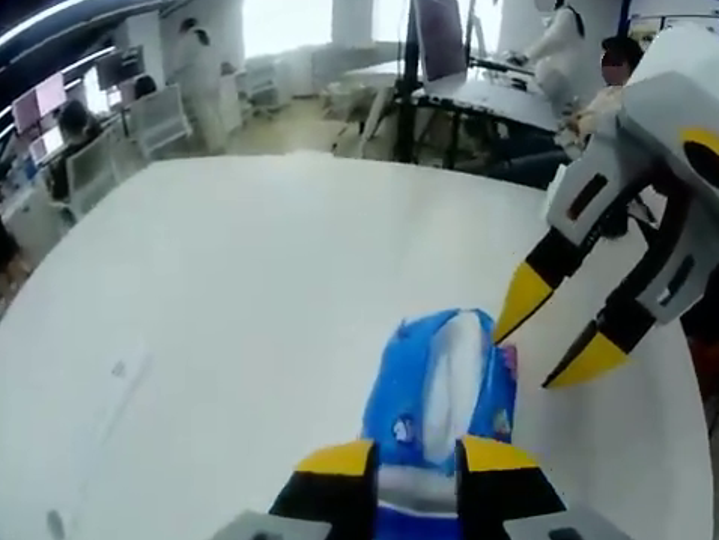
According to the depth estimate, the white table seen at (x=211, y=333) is 28 cm from the camera.
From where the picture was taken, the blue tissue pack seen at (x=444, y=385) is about 17 cm away.
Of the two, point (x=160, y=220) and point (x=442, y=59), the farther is point (x=442, y=59).
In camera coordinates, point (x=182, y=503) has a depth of 17 cm.
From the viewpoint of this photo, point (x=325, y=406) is 22 cm away.
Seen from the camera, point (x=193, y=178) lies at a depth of 58 cm.
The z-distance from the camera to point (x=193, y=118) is 257 cm.
